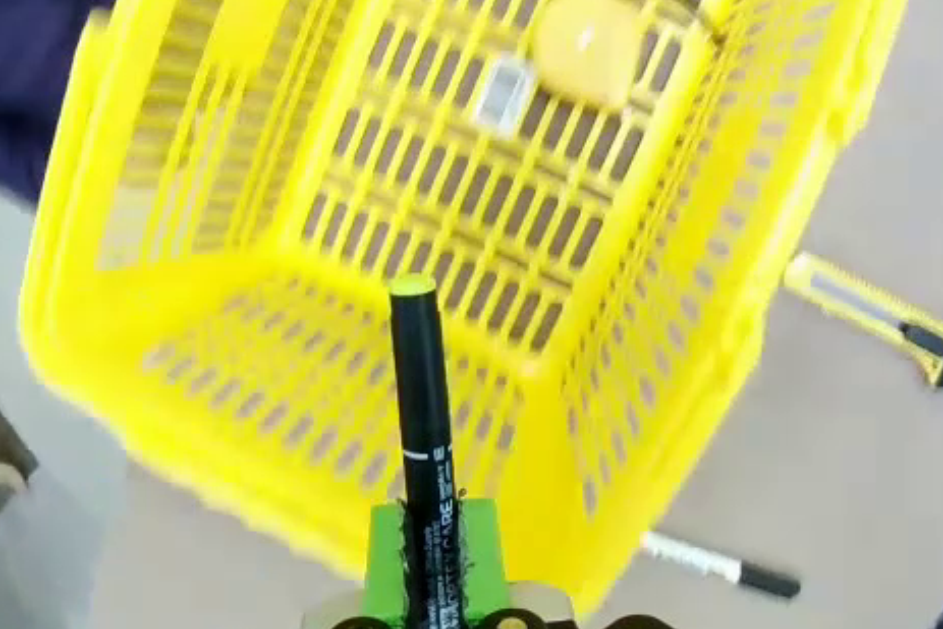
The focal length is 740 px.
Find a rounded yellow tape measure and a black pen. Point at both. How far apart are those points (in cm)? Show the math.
Rounded yellow tape measure: pixel (587, 47), depth ~ 35.3 cm
Black pen: pixel (426, 485), depth ~ 13.5 cm
Gap in the image plane ~ 19.9 cm
Depth gap = 35.3 - 13.5 = 21.8 cm
Distance = sqrt(gap in the image plane**2 + depth gap**2) = sqrt(19.9**2 + 21.8**2) = 29.5 cm
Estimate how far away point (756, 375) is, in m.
0.398
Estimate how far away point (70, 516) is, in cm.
171.8
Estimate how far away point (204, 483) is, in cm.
28.0
